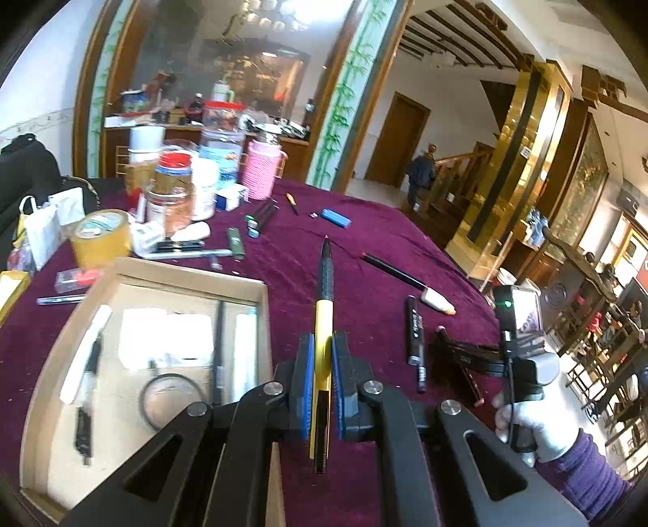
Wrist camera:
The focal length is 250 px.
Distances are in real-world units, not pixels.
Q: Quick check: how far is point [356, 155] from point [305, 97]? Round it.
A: 46 cm
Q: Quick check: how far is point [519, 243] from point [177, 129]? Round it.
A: 310 cm
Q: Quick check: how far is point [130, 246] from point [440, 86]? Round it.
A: 571 cm
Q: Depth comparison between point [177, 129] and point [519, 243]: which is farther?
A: Point [519, 243]
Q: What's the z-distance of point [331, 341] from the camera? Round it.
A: 11 cm
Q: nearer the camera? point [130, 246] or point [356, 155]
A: Point [130, 246]
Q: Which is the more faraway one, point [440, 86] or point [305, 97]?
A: Point [440, 86]
